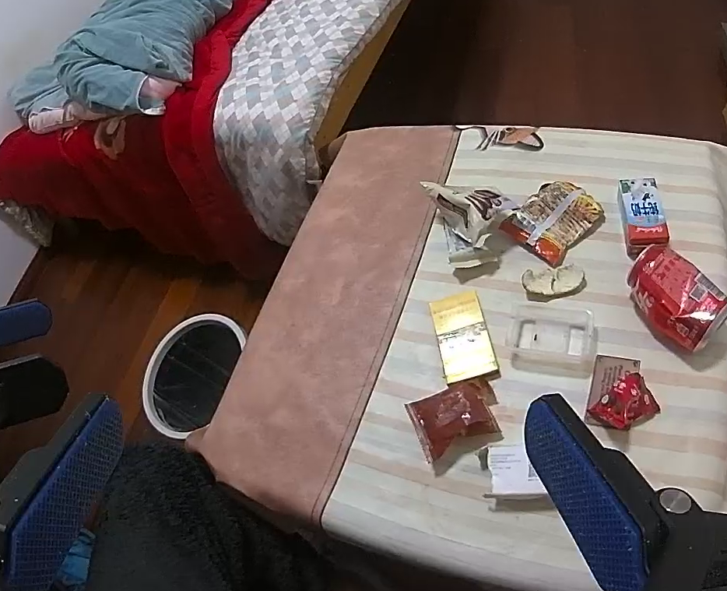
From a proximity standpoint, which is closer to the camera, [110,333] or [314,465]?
[314,465]

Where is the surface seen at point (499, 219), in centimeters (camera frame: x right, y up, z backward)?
(15.6, 8.4, -53.4)

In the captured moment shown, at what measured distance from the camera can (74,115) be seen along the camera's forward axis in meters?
1.07

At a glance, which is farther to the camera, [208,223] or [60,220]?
[60,220]

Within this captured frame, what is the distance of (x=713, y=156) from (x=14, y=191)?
1977 millimetres

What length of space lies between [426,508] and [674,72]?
1.42 metres

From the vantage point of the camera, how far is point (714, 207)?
46.9 cm

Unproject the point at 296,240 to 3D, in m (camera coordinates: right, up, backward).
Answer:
(-0.093, 0.076, -0.668)

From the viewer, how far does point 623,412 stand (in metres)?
0.39

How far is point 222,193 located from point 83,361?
0.83m

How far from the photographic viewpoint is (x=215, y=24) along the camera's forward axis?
3.715 feet

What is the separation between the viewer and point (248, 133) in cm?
81.1

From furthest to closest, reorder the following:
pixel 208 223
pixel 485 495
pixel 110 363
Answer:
1. pixel 110 363
2. pixel 208 223
3. pixel 485 495

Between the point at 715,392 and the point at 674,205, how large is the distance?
234 millimetres

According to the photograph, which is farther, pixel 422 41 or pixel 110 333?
pixel 422 41

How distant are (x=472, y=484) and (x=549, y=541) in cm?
9.6

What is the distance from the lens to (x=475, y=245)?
20.58 inches

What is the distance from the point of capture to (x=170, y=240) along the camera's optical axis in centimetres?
118.2

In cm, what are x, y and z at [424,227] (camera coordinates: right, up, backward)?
(7.8, 8.5, -60.5)

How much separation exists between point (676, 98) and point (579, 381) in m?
1.12

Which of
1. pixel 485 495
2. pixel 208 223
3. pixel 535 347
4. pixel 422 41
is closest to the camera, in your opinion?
pixel 485 495

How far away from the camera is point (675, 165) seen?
51.6 cm

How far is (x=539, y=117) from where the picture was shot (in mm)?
1207
